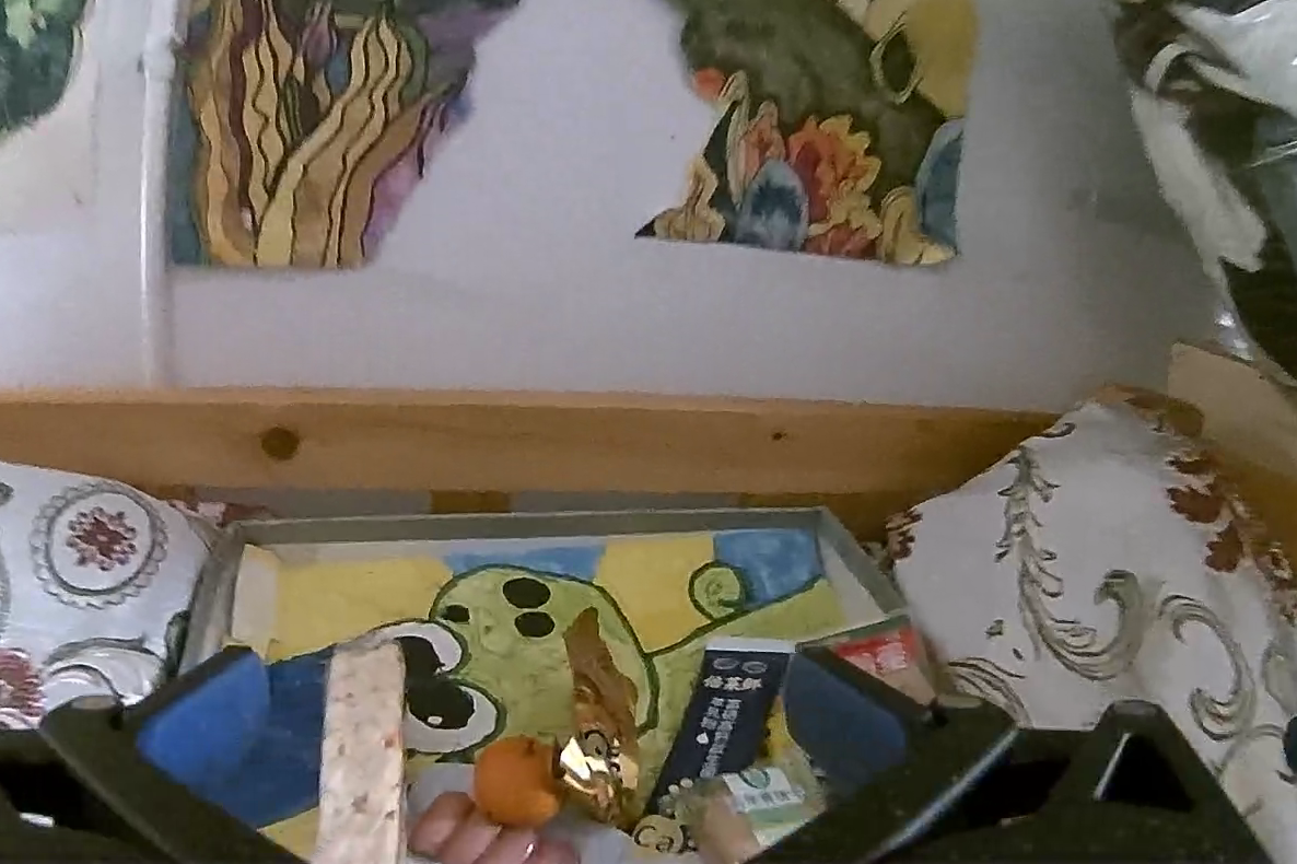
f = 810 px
Along the viewing direction, how far away is the gold-wrapped snack at (595,755) (m)? Roughly is fine.
=> Estimated at 0.30 meters.
How wide must the gripper open to fit around the orange at (516,782) (m)? Roughly is fine.
=> I'd say 0.03 meters.
Seen from the camera, which is farther off, the tray at (544,525) or the orange at (516,782)?
=> It's the tray.
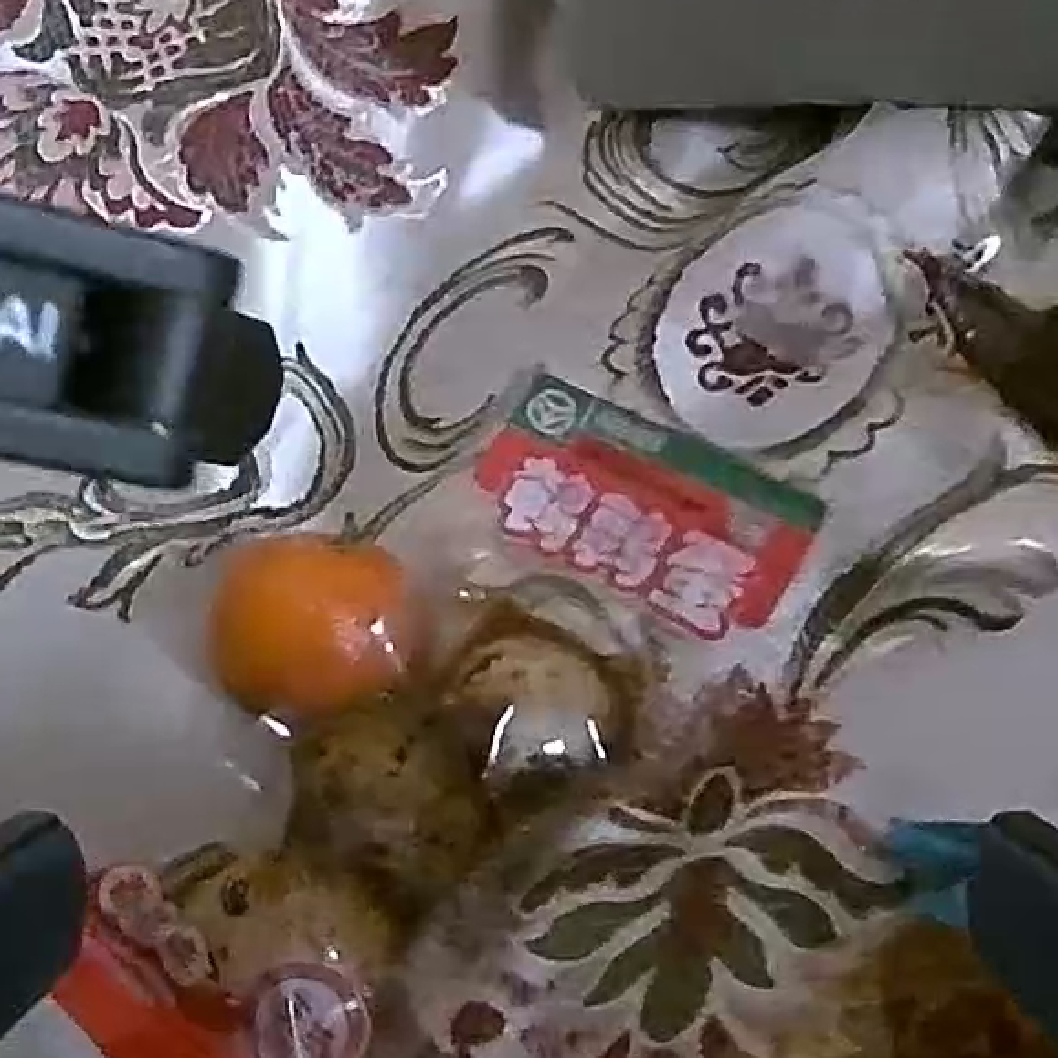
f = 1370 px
Along the viewing direction, how far away is the red-and-green label at (658,516) (m)? Roughly is fine.
=> Estimated at 0.24 meters.
How wide must the gripper open to fit around the red-and-green label at (658,516) (m)? Roughly is fine.
=> I'd say 0.03 meters.
